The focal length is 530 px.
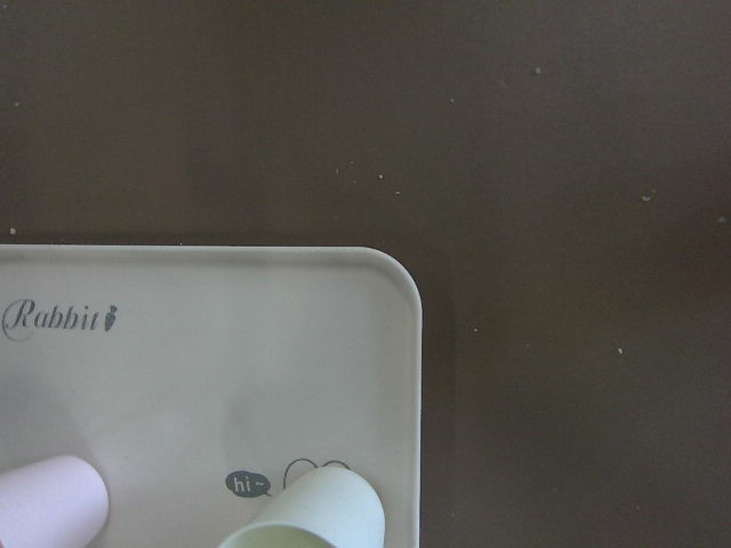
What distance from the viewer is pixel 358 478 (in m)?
0.292

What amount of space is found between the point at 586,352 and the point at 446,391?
0.075 metres

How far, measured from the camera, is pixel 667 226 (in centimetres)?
26.1

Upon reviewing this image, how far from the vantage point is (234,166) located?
307 mm

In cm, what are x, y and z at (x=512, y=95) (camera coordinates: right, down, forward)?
(7.5, -9.2, 27.3)

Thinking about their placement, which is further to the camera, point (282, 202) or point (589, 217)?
point (282, 202)

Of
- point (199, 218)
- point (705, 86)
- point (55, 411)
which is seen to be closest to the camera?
point (705, 86)

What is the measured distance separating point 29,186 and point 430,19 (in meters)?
0.268

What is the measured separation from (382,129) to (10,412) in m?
0.304

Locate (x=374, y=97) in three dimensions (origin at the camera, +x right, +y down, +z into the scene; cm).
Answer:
(0.4, -9.5, 28.8)

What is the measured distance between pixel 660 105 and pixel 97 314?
0.338 meters

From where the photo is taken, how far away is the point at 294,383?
304mm

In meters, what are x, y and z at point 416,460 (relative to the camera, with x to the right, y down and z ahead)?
(0.027, 0.102, 0.287)

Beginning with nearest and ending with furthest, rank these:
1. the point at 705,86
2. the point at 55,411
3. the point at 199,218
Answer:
the point at 705,86, the point at 199,218, the point at 55,411

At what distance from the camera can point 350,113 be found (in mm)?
292

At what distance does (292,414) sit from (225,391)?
0.143ft

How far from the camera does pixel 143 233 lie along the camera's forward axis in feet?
1.057

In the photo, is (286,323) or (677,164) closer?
(677,164)

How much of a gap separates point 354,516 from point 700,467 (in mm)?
174

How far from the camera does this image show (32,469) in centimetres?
31.1

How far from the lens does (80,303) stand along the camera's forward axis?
0.332 meters

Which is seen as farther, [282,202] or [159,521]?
[159,521]

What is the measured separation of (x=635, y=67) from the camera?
260 mm
